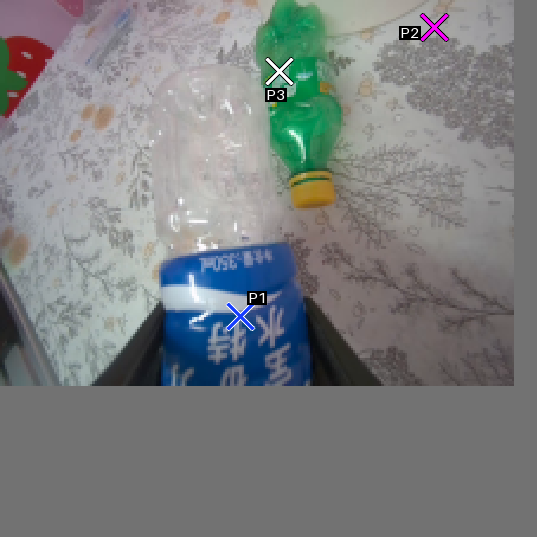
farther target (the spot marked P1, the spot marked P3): the spot marked P3
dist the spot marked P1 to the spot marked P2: 27.3 cm
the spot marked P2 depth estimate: 20.3 cm
